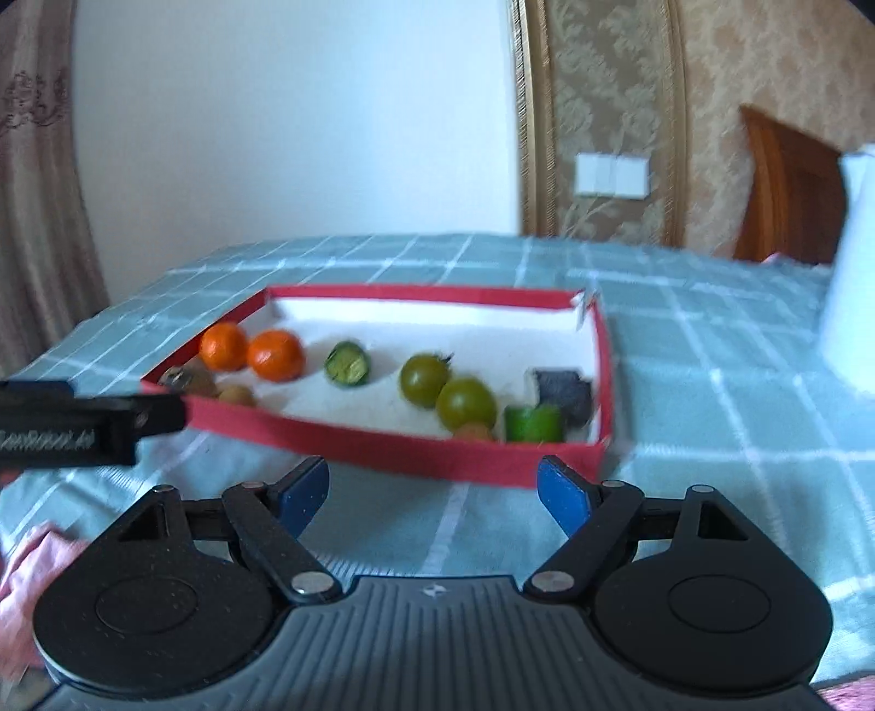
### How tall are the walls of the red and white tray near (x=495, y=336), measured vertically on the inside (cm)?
~3 cm

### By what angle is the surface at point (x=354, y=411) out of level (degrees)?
~1 degree

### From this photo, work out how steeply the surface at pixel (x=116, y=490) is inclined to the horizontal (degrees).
~0 degrees

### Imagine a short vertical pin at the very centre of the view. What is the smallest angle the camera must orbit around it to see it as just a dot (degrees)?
~60 degrees

